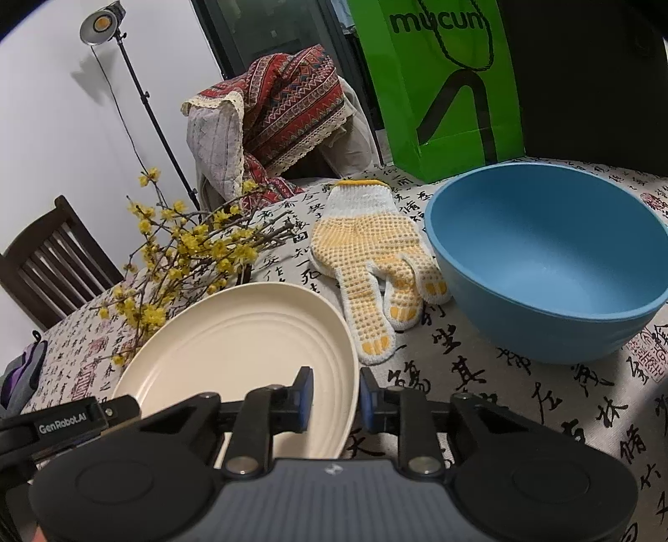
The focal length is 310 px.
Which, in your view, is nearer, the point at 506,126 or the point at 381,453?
the point at 381,453

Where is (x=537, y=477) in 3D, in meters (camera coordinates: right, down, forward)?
(0.040, 0.035, 0.044)

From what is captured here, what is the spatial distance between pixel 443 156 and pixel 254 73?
65.5 cm

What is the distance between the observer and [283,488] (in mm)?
49

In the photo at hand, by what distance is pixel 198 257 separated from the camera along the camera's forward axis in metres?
0.314

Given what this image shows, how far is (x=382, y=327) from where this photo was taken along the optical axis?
0.204 metres

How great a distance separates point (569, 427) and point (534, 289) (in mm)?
102

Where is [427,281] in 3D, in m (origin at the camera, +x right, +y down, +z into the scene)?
(0.063, -0.013, 0.206)

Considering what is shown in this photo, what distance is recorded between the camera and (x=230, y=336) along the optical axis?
0.215 m

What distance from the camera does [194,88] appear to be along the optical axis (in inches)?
47.71

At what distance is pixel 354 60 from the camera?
141.9 centimetres

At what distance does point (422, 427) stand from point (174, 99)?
68.22 inches

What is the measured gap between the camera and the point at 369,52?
0.300 metres

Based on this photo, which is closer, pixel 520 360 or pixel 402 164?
pixel 520 360

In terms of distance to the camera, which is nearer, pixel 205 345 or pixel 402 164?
pixel 205 345

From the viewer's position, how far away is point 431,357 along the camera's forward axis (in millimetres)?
180

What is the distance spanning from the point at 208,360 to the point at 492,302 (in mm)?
183

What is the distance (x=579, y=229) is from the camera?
168mm

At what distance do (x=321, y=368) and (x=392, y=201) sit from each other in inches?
8.39

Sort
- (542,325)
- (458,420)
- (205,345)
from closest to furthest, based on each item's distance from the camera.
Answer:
(458,420), (542,325), (205,345)

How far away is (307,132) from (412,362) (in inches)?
31.61

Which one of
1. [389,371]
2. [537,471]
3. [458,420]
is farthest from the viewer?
[389,371]

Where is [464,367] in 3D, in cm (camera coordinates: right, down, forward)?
(7.6, 3.9, 16.8)
